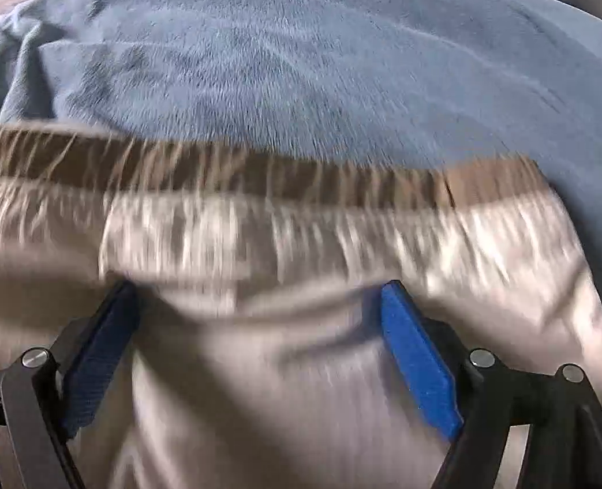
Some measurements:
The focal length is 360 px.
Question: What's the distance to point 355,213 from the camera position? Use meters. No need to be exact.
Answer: 0.14 meters

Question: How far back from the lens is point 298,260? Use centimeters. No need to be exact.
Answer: 12 centimeters

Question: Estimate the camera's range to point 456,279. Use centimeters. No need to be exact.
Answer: 13 centimeters

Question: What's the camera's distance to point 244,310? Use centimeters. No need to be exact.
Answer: 11 centimeters

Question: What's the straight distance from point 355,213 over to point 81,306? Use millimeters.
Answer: 107 millimeters

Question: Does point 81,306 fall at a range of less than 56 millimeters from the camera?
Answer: No

